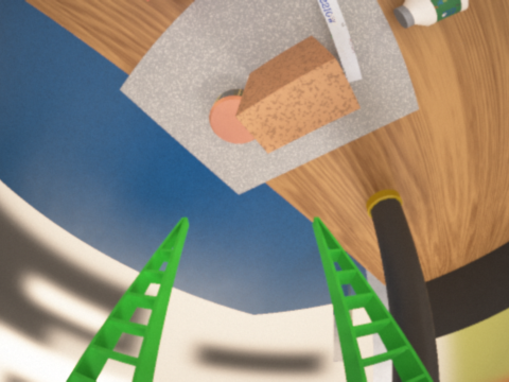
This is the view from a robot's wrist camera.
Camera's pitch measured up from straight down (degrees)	48 degrees
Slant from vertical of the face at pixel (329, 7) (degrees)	89 degrees
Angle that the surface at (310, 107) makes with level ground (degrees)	0 degrees
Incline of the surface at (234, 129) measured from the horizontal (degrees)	0 degrees
